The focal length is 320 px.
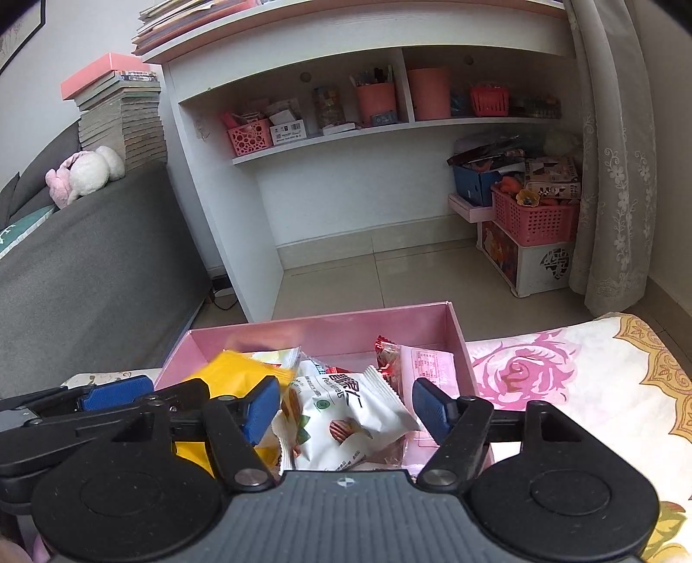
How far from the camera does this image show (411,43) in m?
0.426

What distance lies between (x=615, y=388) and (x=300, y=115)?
88.6 cm

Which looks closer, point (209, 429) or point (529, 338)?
point (209, 429)

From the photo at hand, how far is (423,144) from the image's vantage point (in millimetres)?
909

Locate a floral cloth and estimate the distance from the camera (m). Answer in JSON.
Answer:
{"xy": [562, 381], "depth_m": 0.213}

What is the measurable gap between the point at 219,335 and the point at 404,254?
88.2cm

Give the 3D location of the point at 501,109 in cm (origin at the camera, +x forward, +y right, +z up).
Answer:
(67.4, 41.4, 52.9)

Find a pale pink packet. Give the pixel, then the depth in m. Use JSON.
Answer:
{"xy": [426, 362], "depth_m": 0.197}

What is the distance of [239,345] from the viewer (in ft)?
0.970

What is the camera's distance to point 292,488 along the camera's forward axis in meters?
0.053

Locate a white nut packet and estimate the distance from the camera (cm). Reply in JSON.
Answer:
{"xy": [350, 412], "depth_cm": 15.6}

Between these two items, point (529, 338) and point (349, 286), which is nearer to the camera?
point (529, 338)

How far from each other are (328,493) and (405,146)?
1.033 meters

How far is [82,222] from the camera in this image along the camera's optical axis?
0.481 metres

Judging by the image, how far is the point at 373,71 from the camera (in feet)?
2.345

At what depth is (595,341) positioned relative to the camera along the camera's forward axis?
0.769ft

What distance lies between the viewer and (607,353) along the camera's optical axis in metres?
0.218

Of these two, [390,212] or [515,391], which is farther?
[390,212]

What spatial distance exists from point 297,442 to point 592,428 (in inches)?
8.11

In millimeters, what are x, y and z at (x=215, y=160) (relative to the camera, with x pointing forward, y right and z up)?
(650, -310, 341)
